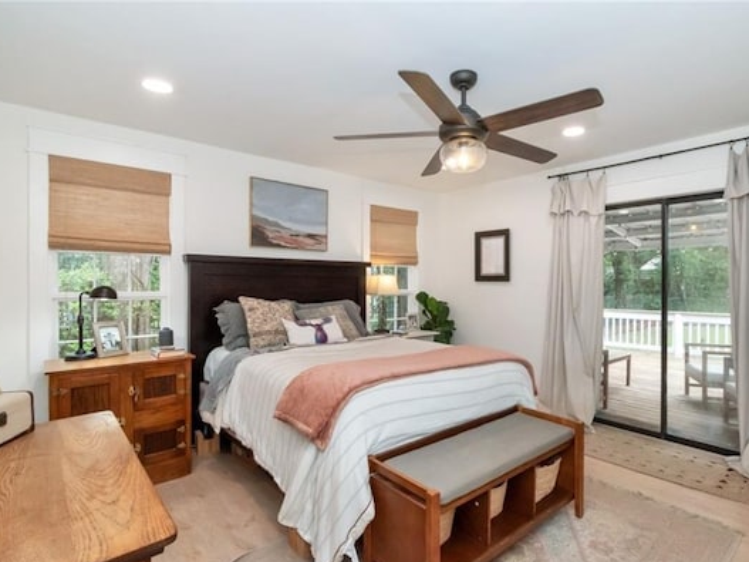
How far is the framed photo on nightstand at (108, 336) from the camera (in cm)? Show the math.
Endpoints: (109, 320), (109, 356)
Physical size ≈ 25.4 cm
Size in pixels = 356 − 320 = 36 px
Focal length ≈ 420 px
Distance = focal length × physical size / size in pixels = 420 × 25.4 / 36 = 296.3 cm
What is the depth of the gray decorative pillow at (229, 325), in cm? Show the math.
Endpoints: (225, 300), (237, 349)
Physical size ≈ 39.6 cm
Size in pixels = √((237 − 225)² + (349 − 300)²) = 50 px
Distance = focal length × physical size / size in pixels = 420 × 39.6 / 50 = 332.6 cm
